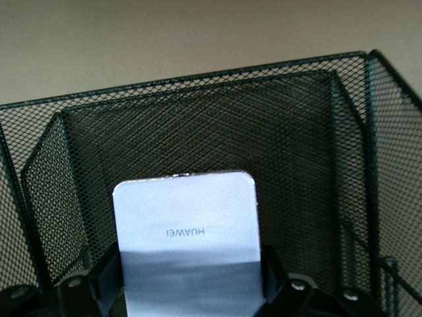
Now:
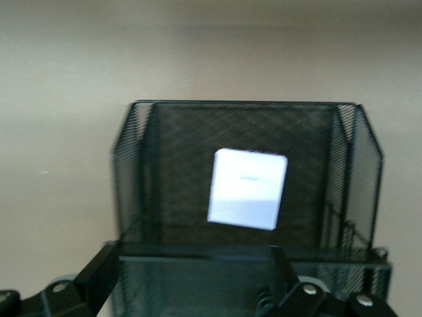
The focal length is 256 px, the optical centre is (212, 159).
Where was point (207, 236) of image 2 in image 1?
hidden
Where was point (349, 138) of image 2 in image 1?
[362, 115]
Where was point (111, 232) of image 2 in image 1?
hidden
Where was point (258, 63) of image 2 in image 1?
[202, 27]
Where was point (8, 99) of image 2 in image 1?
out of view
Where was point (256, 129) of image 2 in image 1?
[214, 127]
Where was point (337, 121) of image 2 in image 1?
[339, 93]
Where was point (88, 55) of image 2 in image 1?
out of view
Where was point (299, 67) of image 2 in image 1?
[264, 23]
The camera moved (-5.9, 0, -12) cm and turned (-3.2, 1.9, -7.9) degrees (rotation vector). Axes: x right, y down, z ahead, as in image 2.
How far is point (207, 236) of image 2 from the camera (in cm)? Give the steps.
Same point in image 1: hidden, so can't triangulate
Depth ≈ 37.9 cm
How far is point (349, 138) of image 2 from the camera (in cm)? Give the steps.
Same point in image 1: (362, 115)
Lens distortion: small
Without the rotation = (362, 115) rotated by (3.2, -1.9, 7.9) degrees = (358, 122)
Parallax in y = 122 - 138 = -16 px
Pixels from centre = 122 - 159 = -37 px
Depth = (focal length * move down - pixels from centre * move ahead) / parallax = (256 * 0 - (-37) * (-12)) / (-16) = (0 - 444) / (-16) = -444 / (-16) = 27.8 cm
